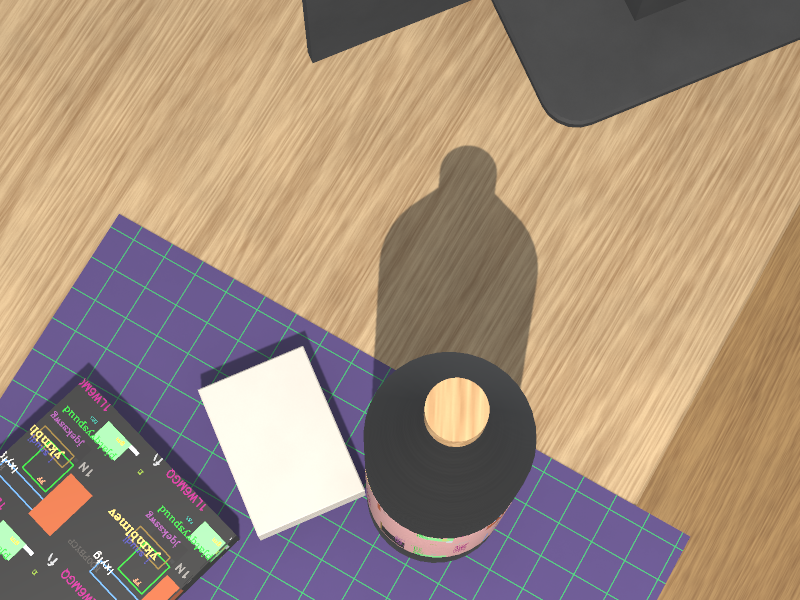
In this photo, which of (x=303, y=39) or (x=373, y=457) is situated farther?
(x=303, y=39)

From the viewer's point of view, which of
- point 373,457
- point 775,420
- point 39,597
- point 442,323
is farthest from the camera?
point 775,420

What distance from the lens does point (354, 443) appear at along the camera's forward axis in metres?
1.073

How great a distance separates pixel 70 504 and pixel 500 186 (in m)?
0.351

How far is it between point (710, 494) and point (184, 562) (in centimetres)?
101.7

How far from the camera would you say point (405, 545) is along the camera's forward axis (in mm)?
993

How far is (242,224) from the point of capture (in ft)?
3.636

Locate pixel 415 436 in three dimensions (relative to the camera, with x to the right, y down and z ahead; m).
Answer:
(0.007, 0.065, 0.794)

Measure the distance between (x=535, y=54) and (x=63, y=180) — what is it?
0.331m

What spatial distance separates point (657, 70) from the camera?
1.128 m

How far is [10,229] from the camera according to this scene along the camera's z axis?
1.106 m

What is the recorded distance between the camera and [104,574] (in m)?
1.025

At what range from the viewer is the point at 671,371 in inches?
42.83

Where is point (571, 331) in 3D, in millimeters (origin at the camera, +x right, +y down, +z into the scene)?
(113, 21, 1094)

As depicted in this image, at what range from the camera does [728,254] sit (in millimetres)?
1107

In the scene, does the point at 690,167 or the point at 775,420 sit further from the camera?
the point at 775,420

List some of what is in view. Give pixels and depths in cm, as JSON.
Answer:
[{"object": "box", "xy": [281, 443], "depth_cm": 104.6}]

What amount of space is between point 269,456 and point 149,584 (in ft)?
0.354
